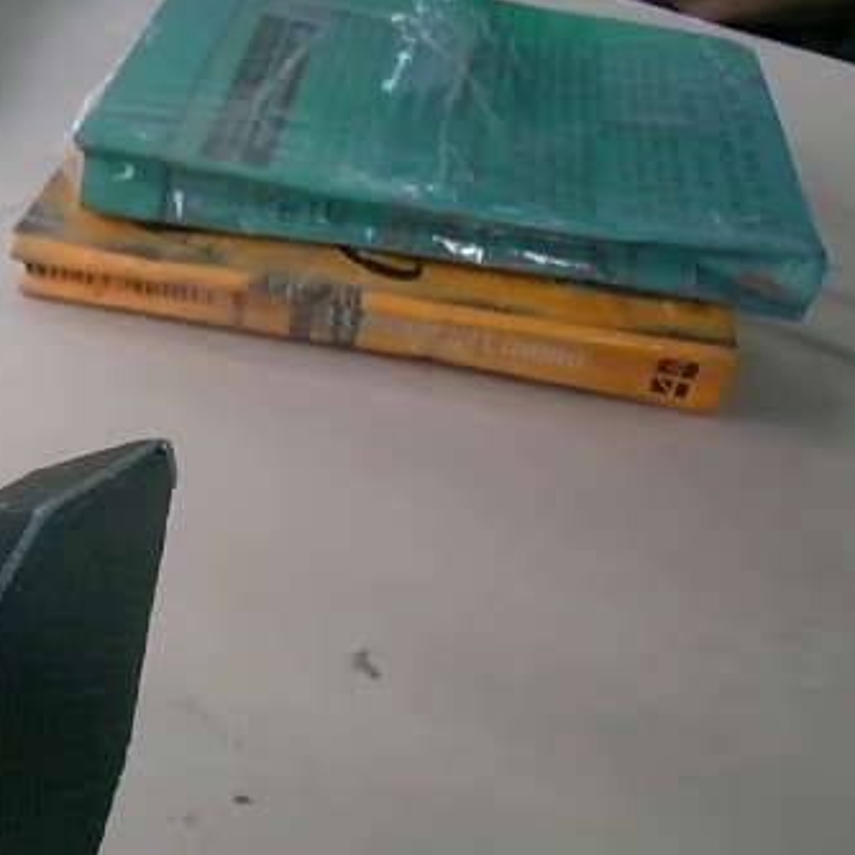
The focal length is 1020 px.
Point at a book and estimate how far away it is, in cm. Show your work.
Pixel: (651, 349)
Endpoints: (23, 220), (736, 362)
Apparent size = sqrt((736 - 23)^2 + (362 - 220)^2) = 727 px
True size: about 20.7 cm
Depth = focal length * true size / apparent size = 1020 * 20.7 / 727 = 29.0 cm
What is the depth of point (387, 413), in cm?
27.5
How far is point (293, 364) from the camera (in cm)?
28.7
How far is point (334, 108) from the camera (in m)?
0.317
